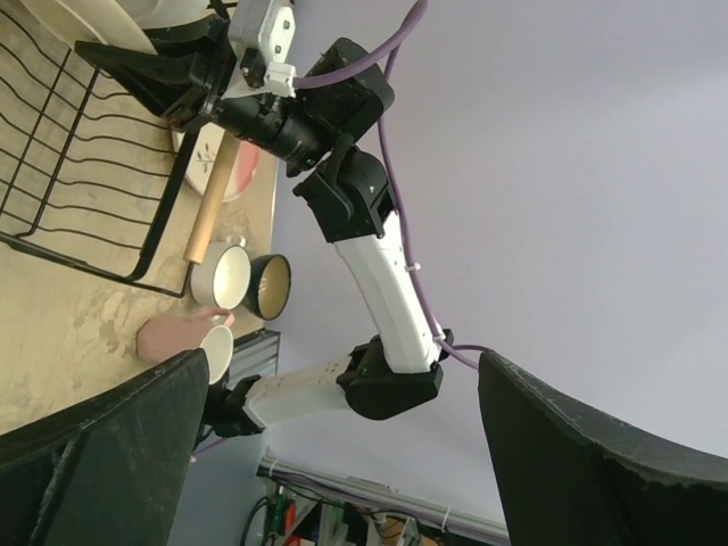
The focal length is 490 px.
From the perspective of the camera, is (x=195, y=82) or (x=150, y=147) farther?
(x=150, y=147)

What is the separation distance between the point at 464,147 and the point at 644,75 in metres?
0.312

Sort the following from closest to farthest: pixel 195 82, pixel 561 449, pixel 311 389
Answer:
pixel 561 449 → pixel 195 82 → pixel 311 389

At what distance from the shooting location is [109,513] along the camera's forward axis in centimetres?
9.0

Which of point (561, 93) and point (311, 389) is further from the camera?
point (561, 93)

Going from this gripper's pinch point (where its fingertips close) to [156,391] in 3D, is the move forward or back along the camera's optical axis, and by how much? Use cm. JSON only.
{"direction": "back", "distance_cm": 3.9}

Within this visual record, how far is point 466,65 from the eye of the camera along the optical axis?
35.33 inches

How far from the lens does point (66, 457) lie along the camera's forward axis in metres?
0.076

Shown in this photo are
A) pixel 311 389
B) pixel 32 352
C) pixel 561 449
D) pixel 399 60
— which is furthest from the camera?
pixel 399 60

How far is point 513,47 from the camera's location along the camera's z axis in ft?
2.850

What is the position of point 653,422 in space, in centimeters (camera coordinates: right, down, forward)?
(50.2, 25.9, 84.1)

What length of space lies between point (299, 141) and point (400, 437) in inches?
28.84

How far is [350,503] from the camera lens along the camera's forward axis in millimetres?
1013

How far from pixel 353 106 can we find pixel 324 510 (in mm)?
1392

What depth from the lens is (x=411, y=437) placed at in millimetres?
991

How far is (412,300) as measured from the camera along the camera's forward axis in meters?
0.518

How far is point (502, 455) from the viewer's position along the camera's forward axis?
11.9 centimetres

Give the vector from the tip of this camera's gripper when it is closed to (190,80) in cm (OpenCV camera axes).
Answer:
(-12.1, -16.7, 21.3)

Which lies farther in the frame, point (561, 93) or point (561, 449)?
point (561, 93)

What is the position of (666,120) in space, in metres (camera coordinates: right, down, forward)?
(0.498, -0.252, 0.801)

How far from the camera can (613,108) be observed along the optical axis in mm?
824

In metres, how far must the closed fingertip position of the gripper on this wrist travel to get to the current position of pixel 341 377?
0.477

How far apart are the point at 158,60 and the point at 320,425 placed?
84.6cm

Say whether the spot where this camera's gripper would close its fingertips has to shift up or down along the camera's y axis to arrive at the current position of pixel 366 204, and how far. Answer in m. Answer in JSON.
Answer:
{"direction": "up", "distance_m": 0.088}

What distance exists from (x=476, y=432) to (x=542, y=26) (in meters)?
0.751

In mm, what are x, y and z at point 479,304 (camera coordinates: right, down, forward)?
(218, 59, 925)

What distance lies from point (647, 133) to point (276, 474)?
0.982 m
